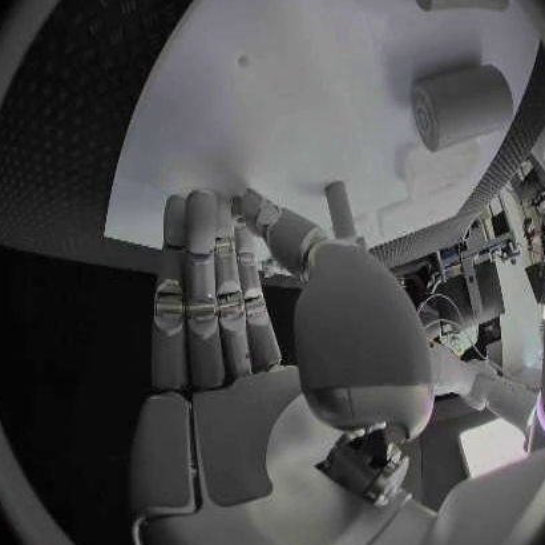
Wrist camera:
1. What distance is pixel (x=169, y=136) from the camera at?
74 mm
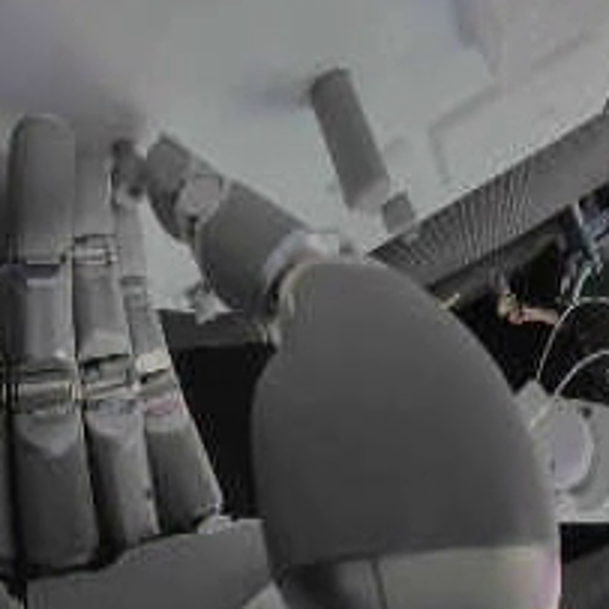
2. What distance is pixel (x=466, y=175) from the camera at?
314 mm
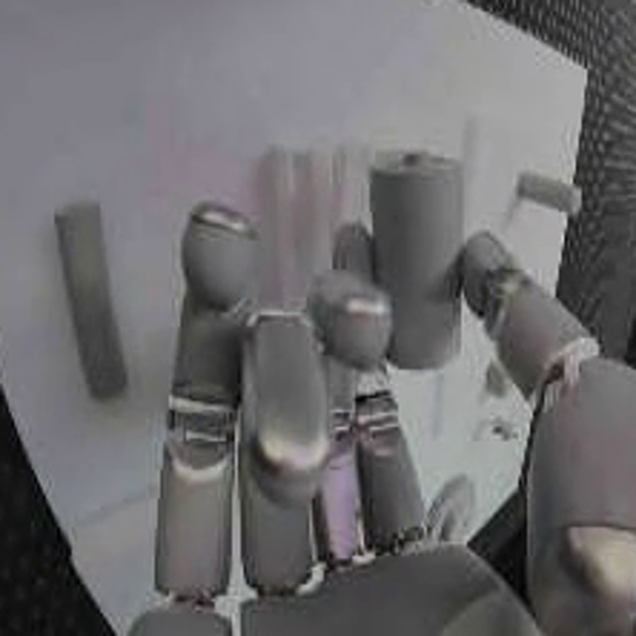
3. What distance is the slim grey bar seen at (x=90, y=296) from the camera at?
116 mm
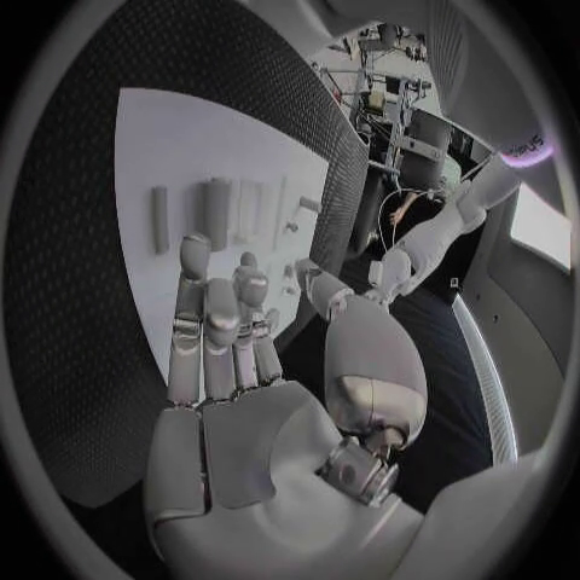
4. What distance is the bars seen at (x=218, y=212) from the camera at?
146 mm
